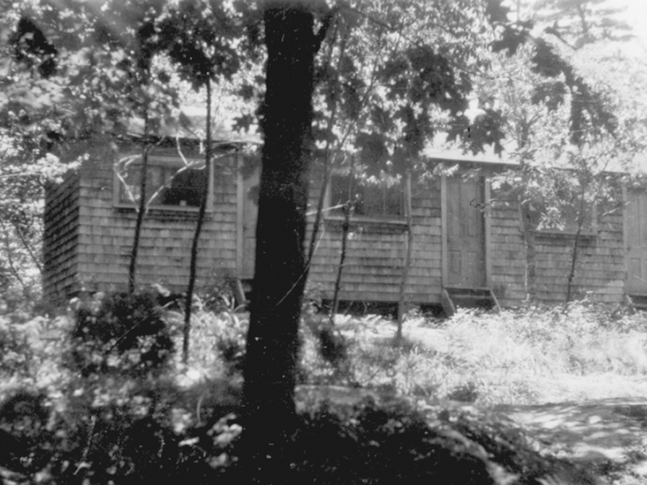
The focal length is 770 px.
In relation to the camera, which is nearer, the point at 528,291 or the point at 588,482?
the point at 588,482

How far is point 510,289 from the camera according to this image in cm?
1720

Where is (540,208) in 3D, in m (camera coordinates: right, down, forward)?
(4.58, -0.72, 16.35)

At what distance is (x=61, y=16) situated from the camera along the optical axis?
691cm

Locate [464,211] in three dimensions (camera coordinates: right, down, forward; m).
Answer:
(3.17, -0.70, 17.33)

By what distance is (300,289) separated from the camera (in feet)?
18.4

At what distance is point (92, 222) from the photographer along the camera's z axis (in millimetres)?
14615

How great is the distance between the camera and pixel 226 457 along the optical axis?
5584 millimetres

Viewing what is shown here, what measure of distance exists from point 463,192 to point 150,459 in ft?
42.1

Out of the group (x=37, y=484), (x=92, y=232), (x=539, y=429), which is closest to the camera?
(x=37, y=484)

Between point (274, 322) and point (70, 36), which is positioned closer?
point (274, 322)

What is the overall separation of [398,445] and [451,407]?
111 cm

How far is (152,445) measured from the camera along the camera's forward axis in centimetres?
581

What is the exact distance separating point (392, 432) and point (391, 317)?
10459mm

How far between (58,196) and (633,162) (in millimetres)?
12104

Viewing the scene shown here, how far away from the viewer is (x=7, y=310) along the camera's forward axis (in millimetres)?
9367

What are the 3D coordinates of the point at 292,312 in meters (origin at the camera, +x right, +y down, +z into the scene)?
(-0.22, 0.51, 5.56)

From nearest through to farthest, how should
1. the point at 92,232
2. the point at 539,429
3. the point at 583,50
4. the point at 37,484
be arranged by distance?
the point at 37,484 < the point at 539,429 < the point at 92,232 < the point at 583,50

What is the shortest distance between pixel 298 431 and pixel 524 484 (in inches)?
64.0

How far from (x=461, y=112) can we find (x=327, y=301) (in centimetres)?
891

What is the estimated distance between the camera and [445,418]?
6.18 m

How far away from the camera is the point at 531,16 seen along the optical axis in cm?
648

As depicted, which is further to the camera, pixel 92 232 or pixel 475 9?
pixel 92 232
